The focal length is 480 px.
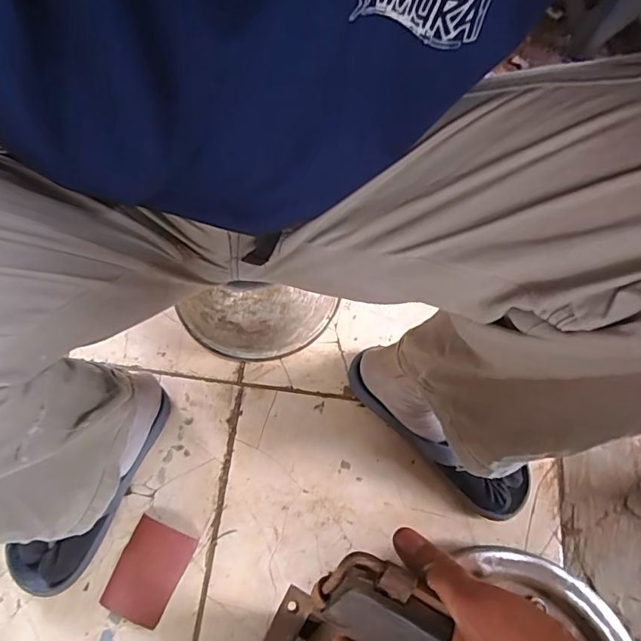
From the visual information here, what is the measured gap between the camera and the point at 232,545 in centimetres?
52.5

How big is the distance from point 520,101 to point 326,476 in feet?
1.436

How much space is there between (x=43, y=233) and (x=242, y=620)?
0.440 metres

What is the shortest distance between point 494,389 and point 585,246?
17.8 centimetres

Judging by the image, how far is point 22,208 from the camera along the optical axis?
28.3 centimetres

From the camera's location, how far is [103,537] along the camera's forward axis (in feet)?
1.668

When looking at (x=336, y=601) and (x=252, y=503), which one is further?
(x=252, y=503)

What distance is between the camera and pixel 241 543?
0.527 metres

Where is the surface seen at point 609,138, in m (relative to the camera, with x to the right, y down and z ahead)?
(0.131, -0.081, 0.236)

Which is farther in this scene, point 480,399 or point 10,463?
point 480,399

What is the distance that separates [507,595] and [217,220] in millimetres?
288

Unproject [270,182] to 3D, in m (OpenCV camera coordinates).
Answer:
(-0.035, -0.090, 0.331)

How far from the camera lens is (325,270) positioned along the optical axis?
39.8cm

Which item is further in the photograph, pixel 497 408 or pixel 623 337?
pixel 497 408

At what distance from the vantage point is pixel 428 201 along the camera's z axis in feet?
1.017

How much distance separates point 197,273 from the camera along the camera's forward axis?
0.420m

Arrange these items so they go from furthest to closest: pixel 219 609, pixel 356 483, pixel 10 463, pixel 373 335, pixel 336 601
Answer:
pixel 373 335
pixel 356 483
pixel 219 609
pixel 10 463
pixel 336 601

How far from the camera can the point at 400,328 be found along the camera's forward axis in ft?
2.170

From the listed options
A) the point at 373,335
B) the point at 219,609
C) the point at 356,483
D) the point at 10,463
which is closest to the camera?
the point at 10,463

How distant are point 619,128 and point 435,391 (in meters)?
0.274

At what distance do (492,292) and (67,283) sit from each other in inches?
10.50

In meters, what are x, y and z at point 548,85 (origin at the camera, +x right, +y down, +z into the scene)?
(0.117, -0.120, 0.268)

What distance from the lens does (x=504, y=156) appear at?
0.274 meters
